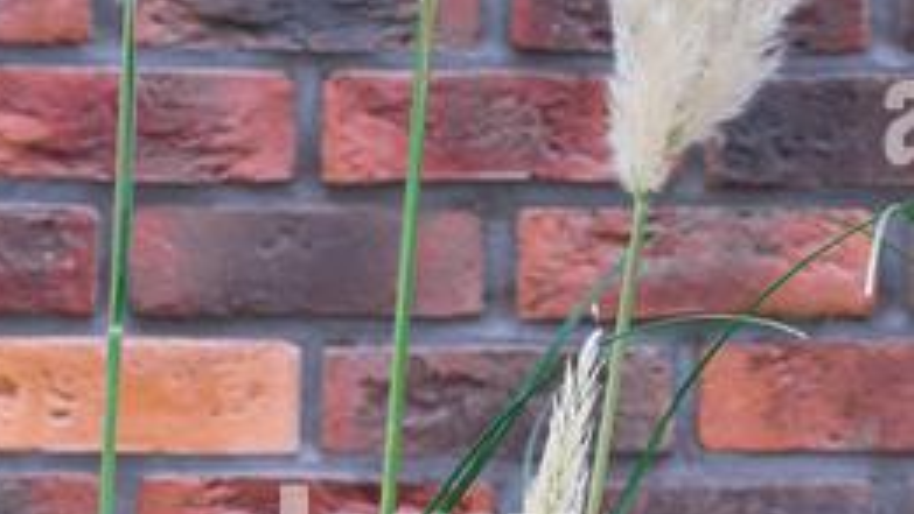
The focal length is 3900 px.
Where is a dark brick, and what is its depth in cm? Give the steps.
Location: (299, 263)
Endpoints: (134, 263), (481, 263)
Apparent size = 481 - 134 = 347 px
True size ≈ 21.0 cm
Depth = focal length · true size / apparent size = 3900 · 21.0 / 347 = 236.0 cm
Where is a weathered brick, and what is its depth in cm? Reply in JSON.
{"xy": [152, 396], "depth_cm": 235.5}
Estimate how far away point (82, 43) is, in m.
2.348
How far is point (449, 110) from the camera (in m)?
2.364
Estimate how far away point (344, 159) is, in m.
2.359
